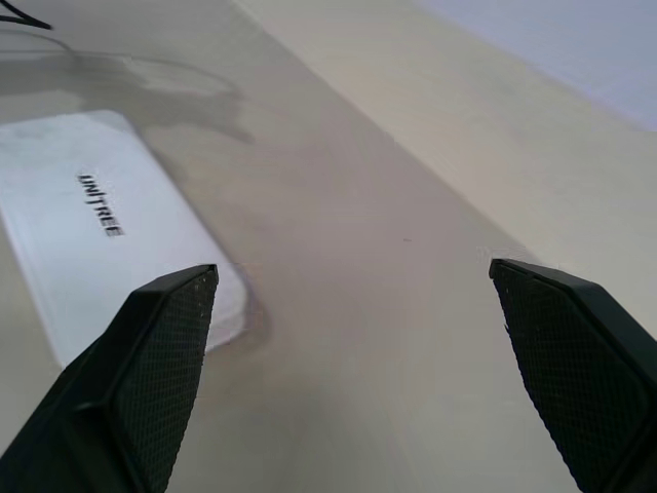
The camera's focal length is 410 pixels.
Looking through the camera, the point at (185, 197) is about 9.7 inches away.
Looking through the camera, the point at (594, 430) is about 2.6 inches away.
Looking through the camera, the point at (499, 264) is about 3.9 inches away.
Looking through the camera, the point at (226, 17) is about 18.3 inches away.
Looking through the camera, the point at (559, 282) is about 3.0 inches away.
Looking through the camera, the point at (620, 348) is about 2.4 inches away.
Seen from the camera, the point at (564, 442) lies at a depth of 2.8 inches.
Measured point to point, the point at (185, 197) and the point at (564, 442) are 8.9 inches apart.
